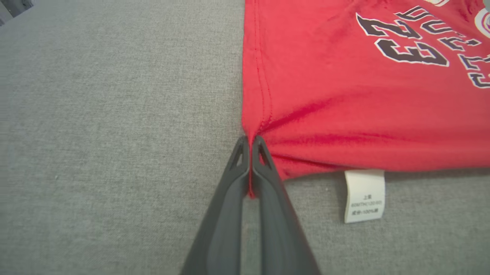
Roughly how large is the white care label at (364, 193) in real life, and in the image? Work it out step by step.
Physical size ≈ 3.1 cm
Edge pixels: (364, 170), (364, 220)
Size in pixels = 220 - 170 = 50 px
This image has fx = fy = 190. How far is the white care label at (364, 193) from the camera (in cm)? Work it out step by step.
Depth = focal length · physical size / size in pixels = 190 · 3.1 / 50 = 11.8 cm
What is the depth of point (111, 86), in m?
0.15
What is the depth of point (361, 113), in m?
0.14
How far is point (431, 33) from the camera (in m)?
0.21
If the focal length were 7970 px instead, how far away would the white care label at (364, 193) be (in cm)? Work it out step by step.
Depth = focal length · physical size / size in pixels = 7970 · 3.1 / 50 = 494.1 cm
